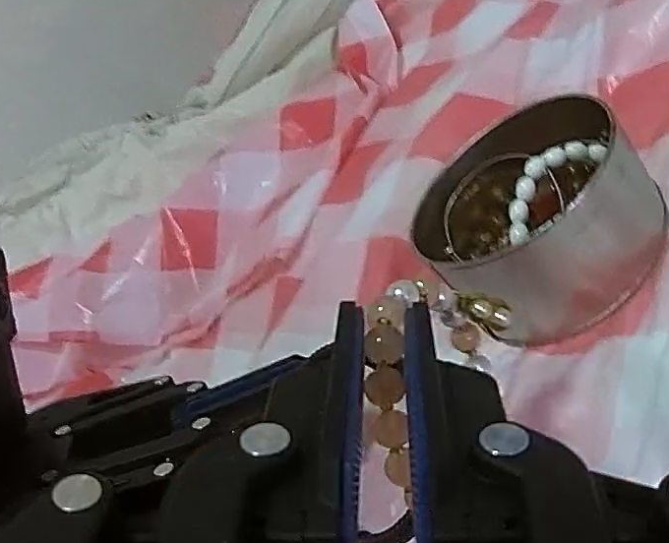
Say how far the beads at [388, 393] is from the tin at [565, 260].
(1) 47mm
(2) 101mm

2

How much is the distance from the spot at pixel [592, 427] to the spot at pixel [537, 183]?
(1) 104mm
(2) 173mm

1

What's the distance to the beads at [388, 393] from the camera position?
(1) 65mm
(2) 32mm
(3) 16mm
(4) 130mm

4

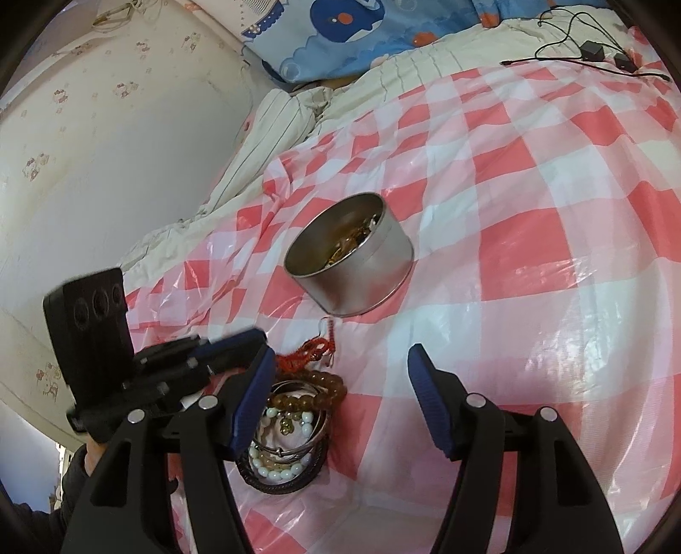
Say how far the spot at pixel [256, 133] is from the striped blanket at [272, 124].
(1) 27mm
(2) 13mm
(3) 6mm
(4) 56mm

4

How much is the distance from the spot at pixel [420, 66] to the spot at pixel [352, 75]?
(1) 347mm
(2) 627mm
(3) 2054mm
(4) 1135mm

1

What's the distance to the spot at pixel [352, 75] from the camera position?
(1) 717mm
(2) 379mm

1

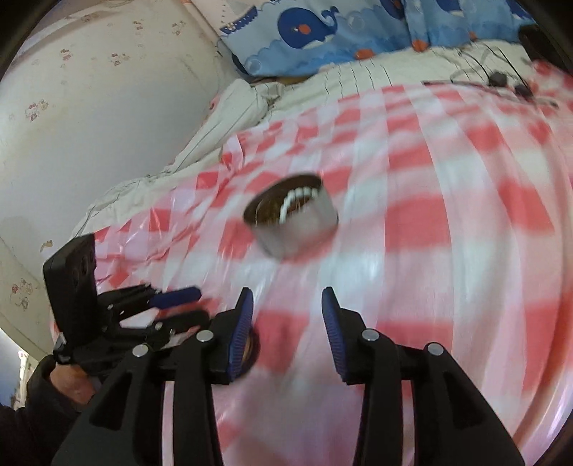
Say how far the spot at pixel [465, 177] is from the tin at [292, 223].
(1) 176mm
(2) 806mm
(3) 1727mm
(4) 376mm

1

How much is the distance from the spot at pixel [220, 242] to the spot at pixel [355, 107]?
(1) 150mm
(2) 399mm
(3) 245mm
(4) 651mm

2

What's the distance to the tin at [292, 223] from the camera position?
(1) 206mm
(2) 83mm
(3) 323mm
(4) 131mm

1

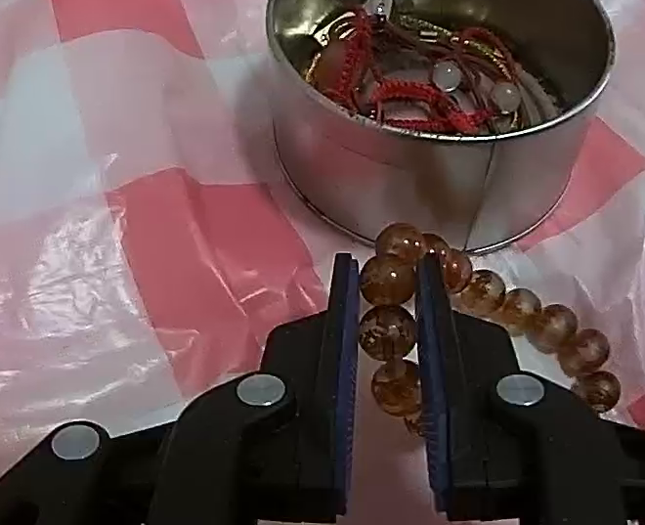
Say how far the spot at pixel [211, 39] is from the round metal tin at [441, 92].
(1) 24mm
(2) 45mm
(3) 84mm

3

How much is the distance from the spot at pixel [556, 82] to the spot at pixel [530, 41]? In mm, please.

18mm

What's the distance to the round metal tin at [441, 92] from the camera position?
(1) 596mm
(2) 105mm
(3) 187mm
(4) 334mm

3

